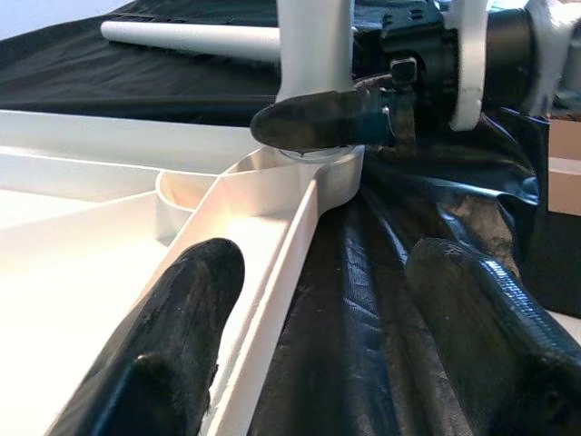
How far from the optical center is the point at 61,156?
0.896 ft

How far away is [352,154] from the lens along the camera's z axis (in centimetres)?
21.6

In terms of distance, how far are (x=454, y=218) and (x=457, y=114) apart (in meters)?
0.071

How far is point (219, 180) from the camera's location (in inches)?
7.81

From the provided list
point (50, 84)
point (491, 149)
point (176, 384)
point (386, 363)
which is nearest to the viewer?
point (176, 384)

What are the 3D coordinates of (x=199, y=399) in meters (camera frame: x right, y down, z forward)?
(-0.018, 0.035, 0.071)

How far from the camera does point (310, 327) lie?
17.4cm

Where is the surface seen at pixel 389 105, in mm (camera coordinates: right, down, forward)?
(45, -52, 172)

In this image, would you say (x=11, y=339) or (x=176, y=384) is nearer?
(x=176, y=384)

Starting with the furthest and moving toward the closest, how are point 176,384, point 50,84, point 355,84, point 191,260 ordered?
point 50,84 → point 355,84 → point 191,260 → point 176,384

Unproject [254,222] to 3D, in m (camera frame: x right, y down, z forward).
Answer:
(-0.022, 0.003, 0.210)

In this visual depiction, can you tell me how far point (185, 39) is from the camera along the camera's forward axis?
42.3 cm

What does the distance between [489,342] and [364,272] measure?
0.422 feet

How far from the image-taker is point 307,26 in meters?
0.181

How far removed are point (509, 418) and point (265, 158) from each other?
0.183 metres

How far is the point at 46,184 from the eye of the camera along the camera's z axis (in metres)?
0.238

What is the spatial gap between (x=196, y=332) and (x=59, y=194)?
219 millimetres

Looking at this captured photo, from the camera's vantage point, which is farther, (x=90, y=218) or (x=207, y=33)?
(x=207, y=33)

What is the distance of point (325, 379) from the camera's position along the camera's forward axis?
0.153 m

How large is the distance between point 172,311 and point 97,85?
1.315 ft

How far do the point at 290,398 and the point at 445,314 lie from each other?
89 millimetres

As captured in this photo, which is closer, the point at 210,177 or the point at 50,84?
the point at 210,177

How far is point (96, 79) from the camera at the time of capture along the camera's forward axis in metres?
0.404
